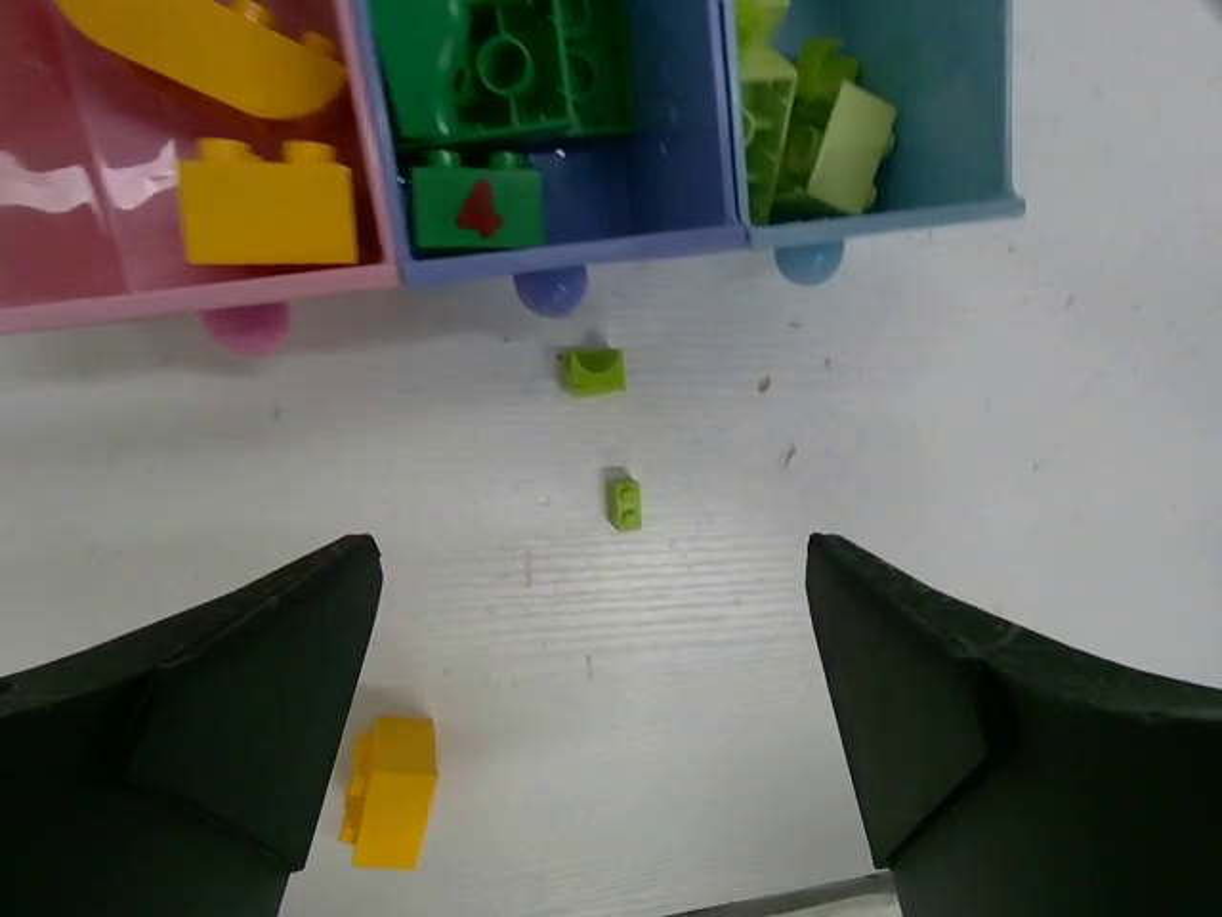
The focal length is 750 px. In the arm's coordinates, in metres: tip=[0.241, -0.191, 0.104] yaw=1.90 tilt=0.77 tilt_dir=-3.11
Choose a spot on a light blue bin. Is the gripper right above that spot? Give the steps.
Light blue bin: pixel (936, 56)
Going straight down, the gripper lands at: (518, 475)
Gap right in the image ~ 0.106 m
Gap up in the image ~ 0.115 m
Image right, in the arm's axes = (cos(yaw), sin(yaw)) = (cos(1.90), sin(1.90)) = (-0.323, 0.946)
Image up, in the arm's axes = (-sin(yaw), cos(yaw)) = (-0.946, -0.323)
Move = gap right * image right + gap up * image up = 0.106 * (-0.323, 0.946) + 0.115 * (-0.946, -0.323) = (-0.143, 0.063) m
Target = tip + move = (0.241, -0.191) + (-0.143, 0.063) = (0.098, -0.128) m
Distance to move = sqrt((-0.143)**2 + 0.063**2) = 0.156 m
Lined up (within 0.02 m)? 0.156 >= 0.02, so no
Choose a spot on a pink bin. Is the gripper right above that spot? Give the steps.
Pink bin: pixel (96, 132)
Going straight down, the gripper lands at: (518, 475)
Gap right in the image ~ -0.105 m
Gap up in the image ~ 0.095 m
Image right, in the arm's axes = (cos(yaw), sin(yaw)) = (cos(1.90), sin(1.90)) = (-0.323, 0.946)
Image up, in the arm's axes = (-sin(yaw), cos(yaw)) = (-0.946, -0.323)
Move = gap right * image right + gap up * image up = -0.105 * (-0.323, 0.946) + 0.095 * (-0.946, -0.323) = (-0.056, -0.130) m
Target = tip + move = (0.241, -0.191) + (-0.056, -0.130) = (0.185, -0.321) m
Distance to move = sqrt((-0.056)**2 + (-0.130)**2) = 0.142 m
Lined up (within 0.02 m)? 0.142 >= 0.02, so no
